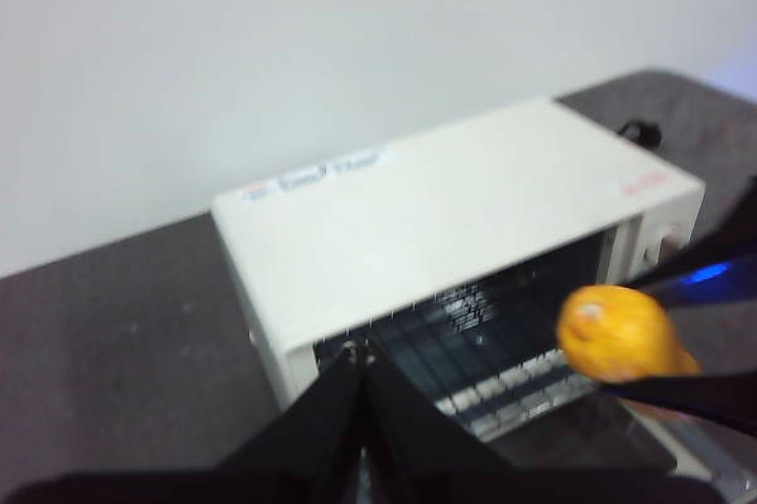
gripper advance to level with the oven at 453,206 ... 33.7 centimetres.
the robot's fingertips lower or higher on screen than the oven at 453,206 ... Lower.
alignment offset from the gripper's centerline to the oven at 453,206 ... Right by 7.2 centimetres, down by 6.1 centimetres.
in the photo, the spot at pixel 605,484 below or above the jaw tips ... Below.
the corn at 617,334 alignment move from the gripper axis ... Right by 10.4 centimetres, down by 4.6 centimetres.
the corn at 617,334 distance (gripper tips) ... 15.4 centimetres.
